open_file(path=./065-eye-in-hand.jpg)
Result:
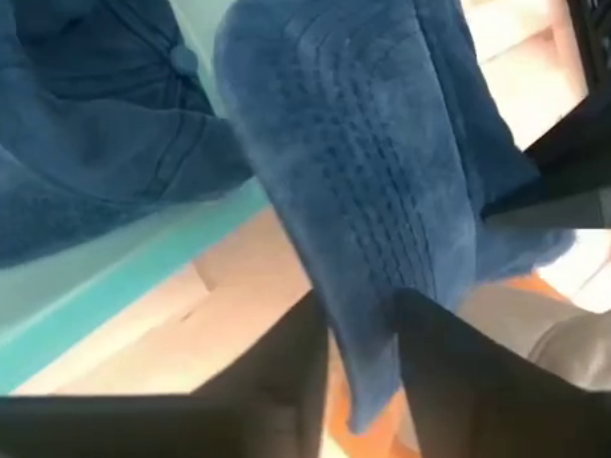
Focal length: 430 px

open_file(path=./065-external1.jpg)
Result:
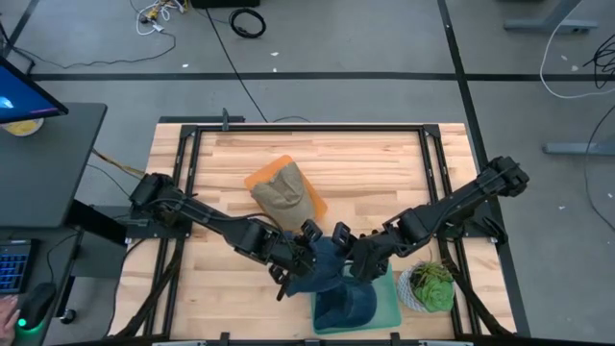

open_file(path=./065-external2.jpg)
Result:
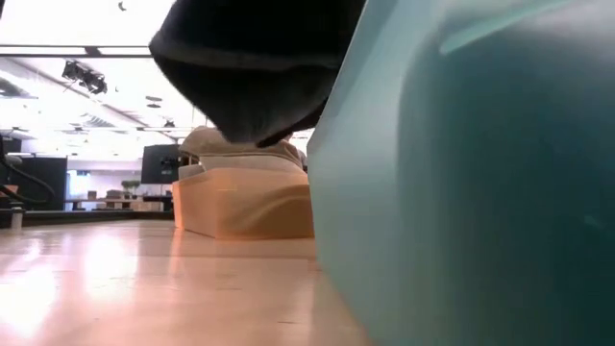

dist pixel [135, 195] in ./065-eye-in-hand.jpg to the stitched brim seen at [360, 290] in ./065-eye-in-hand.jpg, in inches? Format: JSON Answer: {"answer_in": 6.1}
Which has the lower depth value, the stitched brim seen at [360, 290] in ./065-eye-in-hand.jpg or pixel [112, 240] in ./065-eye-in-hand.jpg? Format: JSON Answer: {"answer": "stitched brim seen at [360, 290] in ./065-eye-in-hand.jpg"}
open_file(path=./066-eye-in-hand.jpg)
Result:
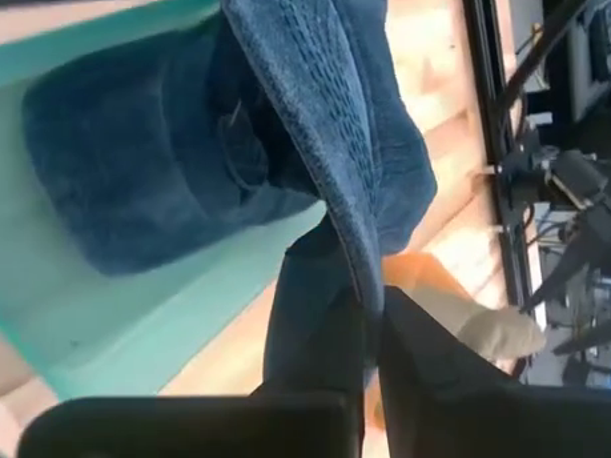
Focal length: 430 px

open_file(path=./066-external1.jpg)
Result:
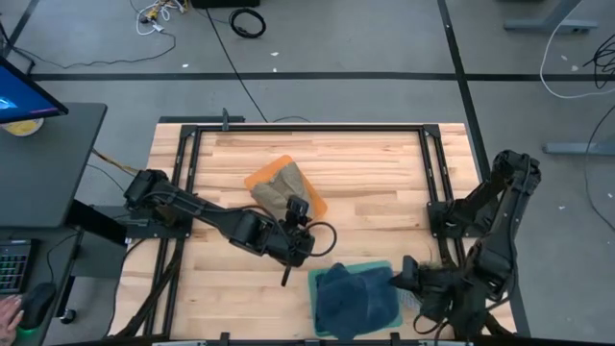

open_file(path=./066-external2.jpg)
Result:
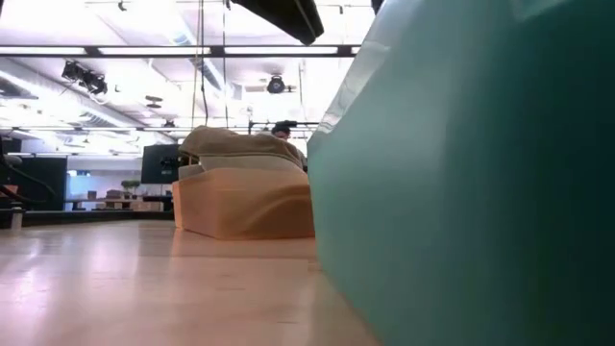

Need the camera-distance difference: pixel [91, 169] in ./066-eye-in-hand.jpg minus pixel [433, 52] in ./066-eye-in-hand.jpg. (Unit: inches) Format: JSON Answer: {"answer_in": -12.0}
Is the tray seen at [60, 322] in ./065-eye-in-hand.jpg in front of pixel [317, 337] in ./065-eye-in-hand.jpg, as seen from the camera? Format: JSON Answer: {"answer": false}
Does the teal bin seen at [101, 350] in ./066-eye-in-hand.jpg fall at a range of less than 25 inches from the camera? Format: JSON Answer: {"answer": true}
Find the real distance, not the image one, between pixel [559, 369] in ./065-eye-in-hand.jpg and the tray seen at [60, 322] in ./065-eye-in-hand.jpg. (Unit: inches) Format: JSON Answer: {"answer_in": 11.6}
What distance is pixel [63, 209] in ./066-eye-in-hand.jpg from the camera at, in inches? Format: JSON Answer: {"answer_in": 10.3}
